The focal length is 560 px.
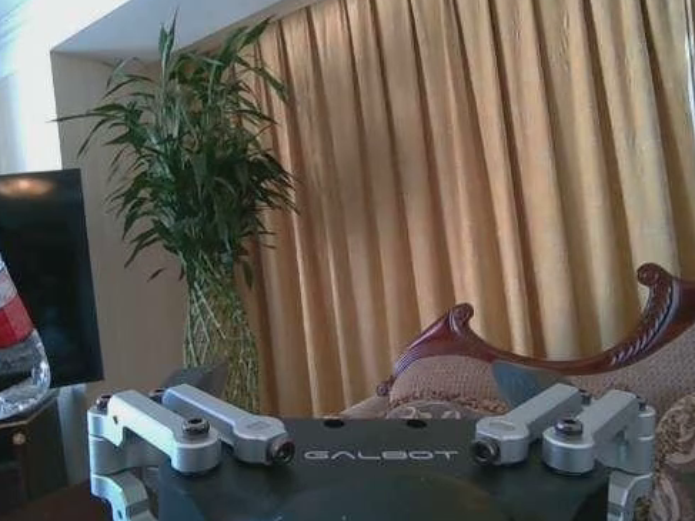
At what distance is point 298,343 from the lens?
2.889 meters

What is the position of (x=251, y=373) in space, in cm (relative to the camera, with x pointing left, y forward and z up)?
(38.9, 227.5, -45.7)

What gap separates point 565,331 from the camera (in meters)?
2.151

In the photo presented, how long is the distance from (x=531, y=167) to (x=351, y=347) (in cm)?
117.3

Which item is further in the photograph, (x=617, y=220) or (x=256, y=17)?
(x=256, y=17)

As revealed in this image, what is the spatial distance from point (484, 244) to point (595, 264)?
43.5 centimetres

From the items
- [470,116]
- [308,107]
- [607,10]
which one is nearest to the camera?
[607,10]

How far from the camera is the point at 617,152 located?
201.8 centimetres

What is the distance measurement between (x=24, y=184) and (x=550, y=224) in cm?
220.1

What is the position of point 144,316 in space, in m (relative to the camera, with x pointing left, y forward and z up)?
(1.073, 2.940, -0.294)

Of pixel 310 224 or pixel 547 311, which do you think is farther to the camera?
pixel 310 224

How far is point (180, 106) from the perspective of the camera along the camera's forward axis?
227.5 cm

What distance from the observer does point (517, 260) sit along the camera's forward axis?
2.246m

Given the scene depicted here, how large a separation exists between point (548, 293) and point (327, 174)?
3.830 feet

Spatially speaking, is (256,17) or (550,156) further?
(256,17)

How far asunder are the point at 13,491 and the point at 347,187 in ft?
6.222

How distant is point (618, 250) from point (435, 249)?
730 millimetres

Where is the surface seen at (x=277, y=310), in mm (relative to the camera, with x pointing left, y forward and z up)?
(368, 2943, -261)

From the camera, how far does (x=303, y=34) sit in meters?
2.744

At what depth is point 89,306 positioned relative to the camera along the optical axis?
2.430 m

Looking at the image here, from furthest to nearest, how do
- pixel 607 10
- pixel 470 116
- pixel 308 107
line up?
pixel 308 107, pixel 470 116, pixel 607 10

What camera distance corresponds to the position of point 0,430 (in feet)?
7.172

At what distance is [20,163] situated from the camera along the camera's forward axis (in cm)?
283.1
